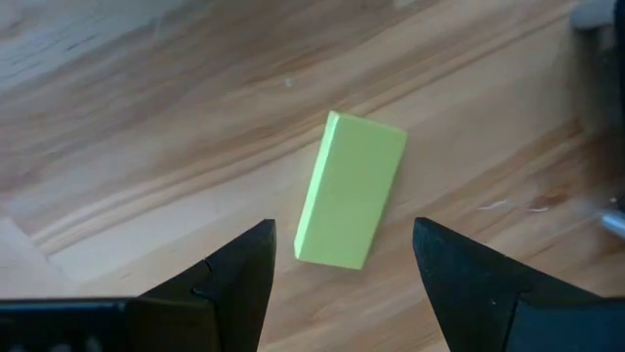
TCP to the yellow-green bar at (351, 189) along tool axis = 29 mm
